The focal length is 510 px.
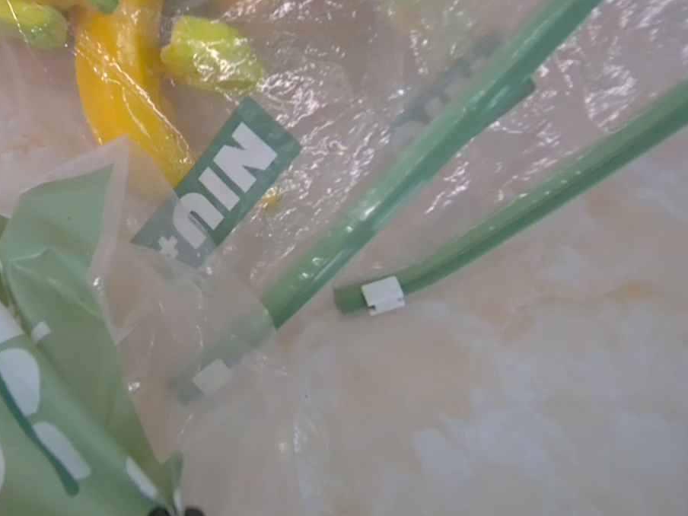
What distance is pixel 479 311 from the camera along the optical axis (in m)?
0.237

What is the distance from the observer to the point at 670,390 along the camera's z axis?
0.781 ft

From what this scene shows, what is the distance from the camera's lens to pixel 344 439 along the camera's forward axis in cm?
20.7

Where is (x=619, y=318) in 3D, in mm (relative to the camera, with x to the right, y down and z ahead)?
(102, 22, 246)

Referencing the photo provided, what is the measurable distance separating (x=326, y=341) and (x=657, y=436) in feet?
0.393

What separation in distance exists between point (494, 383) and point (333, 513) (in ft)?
0.258

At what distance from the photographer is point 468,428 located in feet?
0.714

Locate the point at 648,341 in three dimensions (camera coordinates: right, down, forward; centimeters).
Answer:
(11.0, 3.0, 24.4)

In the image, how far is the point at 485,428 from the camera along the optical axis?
0.718 ft

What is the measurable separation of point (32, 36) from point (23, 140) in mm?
73

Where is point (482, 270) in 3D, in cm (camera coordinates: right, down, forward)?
(5.3, 0.5, 24.4)

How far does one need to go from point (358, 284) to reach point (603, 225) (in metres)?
0.107

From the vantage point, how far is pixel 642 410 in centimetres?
23.3

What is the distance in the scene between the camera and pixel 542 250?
252 millimetres

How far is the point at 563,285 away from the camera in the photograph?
0.248 m

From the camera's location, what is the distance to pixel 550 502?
0.701ft
